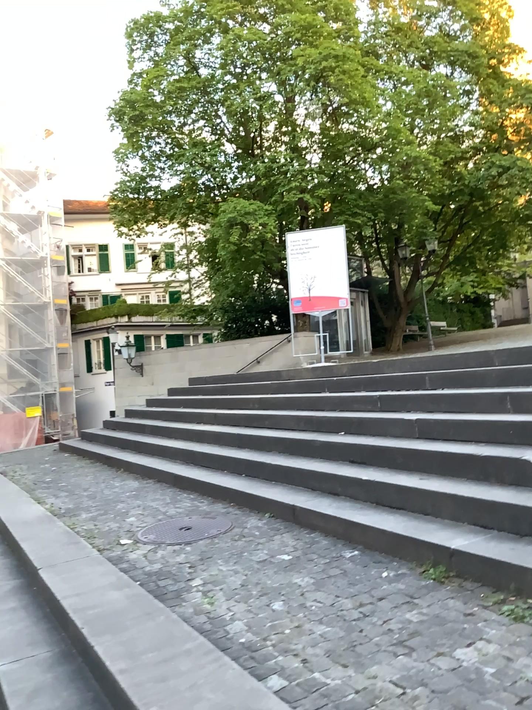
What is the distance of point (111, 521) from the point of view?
4.18 meters

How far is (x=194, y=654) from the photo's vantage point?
211 centimetres

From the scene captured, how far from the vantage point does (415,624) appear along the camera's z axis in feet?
7.28

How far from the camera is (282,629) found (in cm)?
226

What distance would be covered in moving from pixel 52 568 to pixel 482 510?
2353mm

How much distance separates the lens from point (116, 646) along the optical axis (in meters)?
2.24

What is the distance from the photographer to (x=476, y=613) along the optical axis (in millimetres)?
2270

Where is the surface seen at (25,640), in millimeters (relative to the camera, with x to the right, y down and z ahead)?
(-1099, 1344, 2705)

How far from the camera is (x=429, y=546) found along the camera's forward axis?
2.82 m

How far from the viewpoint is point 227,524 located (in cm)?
390

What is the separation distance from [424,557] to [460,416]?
1.41m

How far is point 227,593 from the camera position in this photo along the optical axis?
106 inches

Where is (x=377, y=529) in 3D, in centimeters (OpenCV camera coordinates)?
(60, 97, 314)

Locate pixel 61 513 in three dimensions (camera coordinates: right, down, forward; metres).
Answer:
(-1.56, 1.27, 4.53)

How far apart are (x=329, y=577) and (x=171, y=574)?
818 mm
